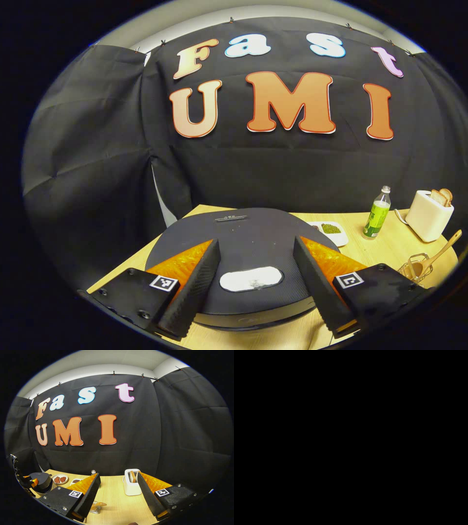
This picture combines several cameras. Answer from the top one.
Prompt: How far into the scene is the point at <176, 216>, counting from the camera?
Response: 41.1 in

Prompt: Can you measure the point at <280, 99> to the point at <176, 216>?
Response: 41.0 in

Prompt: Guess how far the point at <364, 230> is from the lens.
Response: 13.8 in

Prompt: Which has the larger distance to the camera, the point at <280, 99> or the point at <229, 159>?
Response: the point at <229, 159>

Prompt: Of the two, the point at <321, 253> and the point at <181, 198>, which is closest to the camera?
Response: the point at <321, 253>

